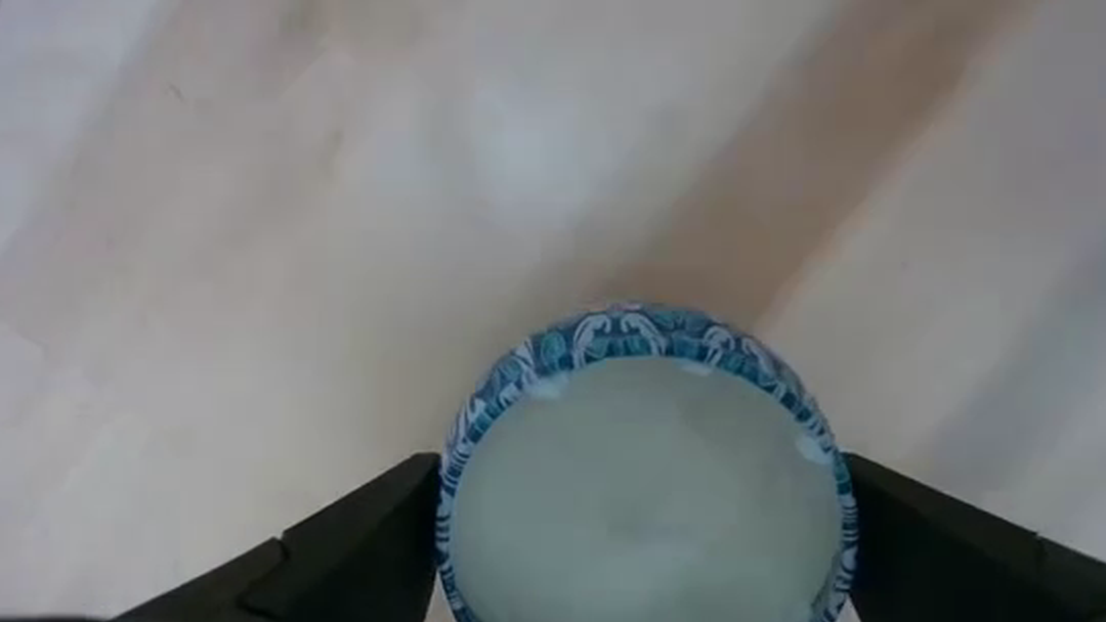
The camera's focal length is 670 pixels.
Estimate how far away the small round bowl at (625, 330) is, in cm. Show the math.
Real span ≈ 5.9 cm
Opposite edges: (453, 614), (828, 426)
Span in the image = √((828 - 453)² + (614 - 426)²) = 419 px
Depth = focal length × real span / span in the image = 670 × 5.9 / 419 = 9.4 cm
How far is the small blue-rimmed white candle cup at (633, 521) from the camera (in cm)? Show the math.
Real span ≈ 5.9 cm
Opposite edges: (443, 585), (839, 453)
Span in the image = √((839 - 443)² + (585 - 453)²) = 417 px
Depth = focal length × real span / span in the image = 670 × 5.9 / 417 = 9.5 cm
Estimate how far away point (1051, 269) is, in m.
0.142
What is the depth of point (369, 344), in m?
0.145
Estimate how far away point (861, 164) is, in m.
0.140
